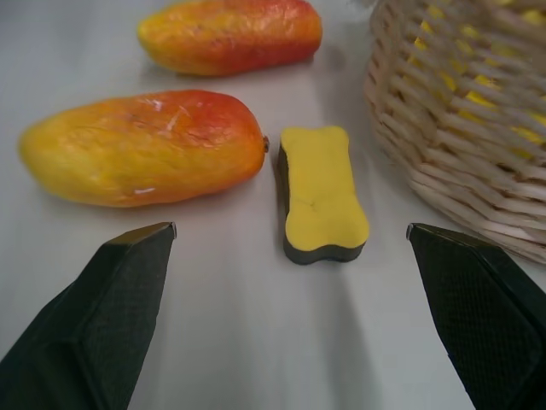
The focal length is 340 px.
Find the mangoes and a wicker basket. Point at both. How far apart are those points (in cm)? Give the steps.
Mangoes: at (145, 145), depth ≈ 14.5 cm
Wicker basket: at (464, 128), depth ≈ 13.8 cm
Gap across the image ≈ 13.4 cm
Depth gap = 14.5 - 13.8 = 0.7 cm
Distance = √(gap across the image² + depth gap²) = √(13.4² + 0.7²) = 13.4 cm
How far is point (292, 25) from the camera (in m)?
0.210
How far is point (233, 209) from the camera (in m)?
0.178
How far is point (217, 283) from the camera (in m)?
0.156
